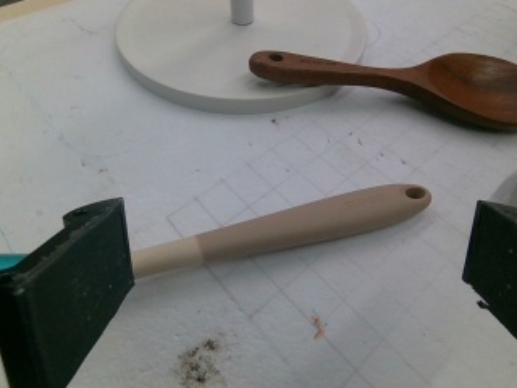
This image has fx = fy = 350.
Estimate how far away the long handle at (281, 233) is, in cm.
18.0
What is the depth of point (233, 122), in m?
0.24
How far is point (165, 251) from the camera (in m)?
0.16
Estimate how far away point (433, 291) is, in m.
0.17
